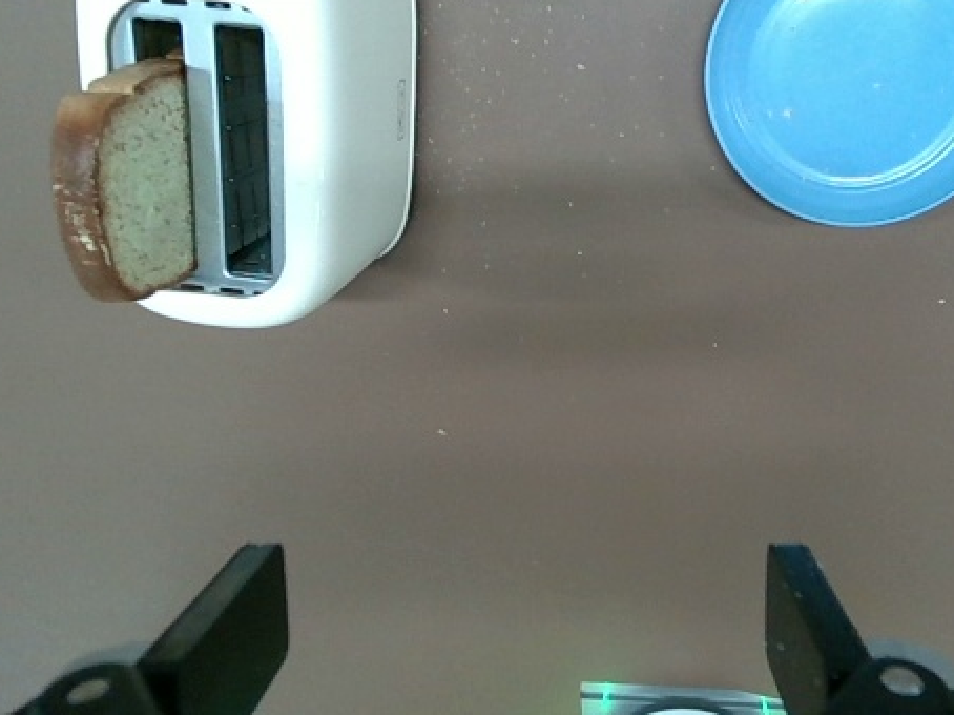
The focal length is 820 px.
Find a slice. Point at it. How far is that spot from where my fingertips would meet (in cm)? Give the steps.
Where the fingertips would meet: pixel (530, 560), depth ≈ 16.4 cm
Slice: pixel (122, 133), depth ≈ 35.5 cm
Forward = object depth - fingertip depth = 35.5 - 16.4 = 19.1 cm
Right of the fingertips ≈ -19.1 cm
Down from the fingertips ≈ -11.5 cm
Distance = √(forward² + right² + down²) = √(19.1² + (-19.1)² + (-11.5)²) = 29.4 cm
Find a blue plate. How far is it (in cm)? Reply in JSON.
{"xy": [870, 43], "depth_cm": 51.3}
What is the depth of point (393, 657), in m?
0.698
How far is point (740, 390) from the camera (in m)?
0.599
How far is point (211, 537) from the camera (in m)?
0.675
